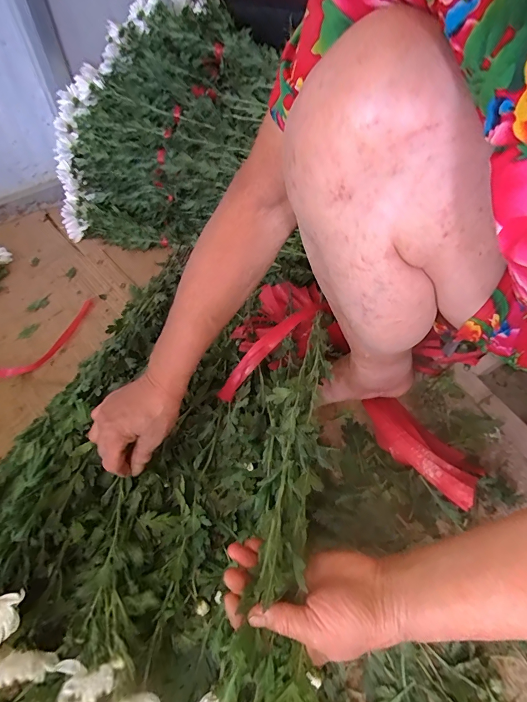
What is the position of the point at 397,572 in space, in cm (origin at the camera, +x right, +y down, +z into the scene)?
(11.1, 18.4, 30.4)

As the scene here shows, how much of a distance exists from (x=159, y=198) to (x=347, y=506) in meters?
0.791

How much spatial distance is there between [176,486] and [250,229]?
0.327 metres

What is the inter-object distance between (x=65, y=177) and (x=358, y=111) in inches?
36.83

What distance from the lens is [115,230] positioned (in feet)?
2.952

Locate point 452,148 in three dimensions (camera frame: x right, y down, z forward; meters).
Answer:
(0.102, -0.109, 0.198)

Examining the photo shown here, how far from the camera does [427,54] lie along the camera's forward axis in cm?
17.7

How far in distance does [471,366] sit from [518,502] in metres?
0.202

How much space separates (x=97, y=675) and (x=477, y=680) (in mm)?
373

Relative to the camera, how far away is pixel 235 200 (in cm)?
36.8

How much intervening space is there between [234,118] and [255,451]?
2.331 feet

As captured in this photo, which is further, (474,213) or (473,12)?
(474,213)

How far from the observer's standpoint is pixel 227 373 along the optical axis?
2.006 feet

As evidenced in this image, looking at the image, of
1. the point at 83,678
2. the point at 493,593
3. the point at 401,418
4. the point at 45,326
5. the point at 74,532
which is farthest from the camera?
the point at 45,326

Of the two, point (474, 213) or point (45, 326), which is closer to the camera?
point (474, 213)

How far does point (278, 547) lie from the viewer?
34.8 centimetres

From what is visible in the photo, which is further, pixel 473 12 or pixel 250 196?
pixel 250 196

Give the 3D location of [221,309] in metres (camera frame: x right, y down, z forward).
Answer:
(-0.047, -0.047, 0.412)

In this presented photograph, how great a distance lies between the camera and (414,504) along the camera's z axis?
0.484 m

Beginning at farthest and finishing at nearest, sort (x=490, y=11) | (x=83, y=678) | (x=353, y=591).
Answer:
(x=83, y=678)
(x=353, y=591)
(x=490, y=11)

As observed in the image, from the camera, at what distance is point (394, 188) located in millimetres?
213

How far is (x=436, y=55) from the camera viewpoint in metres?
0.177

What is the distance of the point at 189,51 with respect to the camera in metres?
0.843
